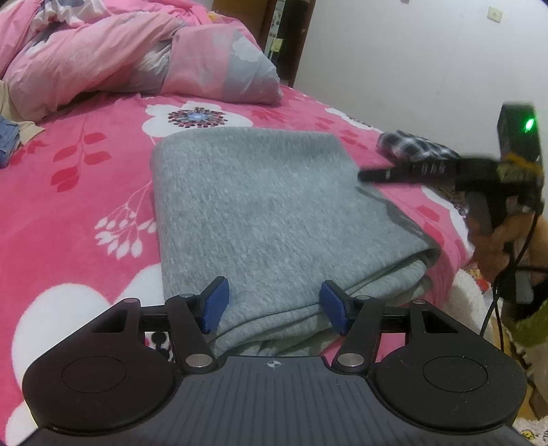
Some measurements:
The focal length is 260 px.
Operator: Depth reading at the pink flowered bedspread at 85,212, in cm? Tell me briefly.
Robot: About 22.5cm from the camera.
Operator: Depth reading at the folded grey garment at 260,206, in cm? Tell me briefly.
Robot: About 20.9cm from the camera.
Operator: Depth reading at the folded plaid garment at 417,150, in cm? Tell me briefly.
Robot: About 50.1cm from the camera.
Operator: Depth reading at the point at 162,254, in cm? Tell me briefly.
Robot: About 17.4cm from the camera.
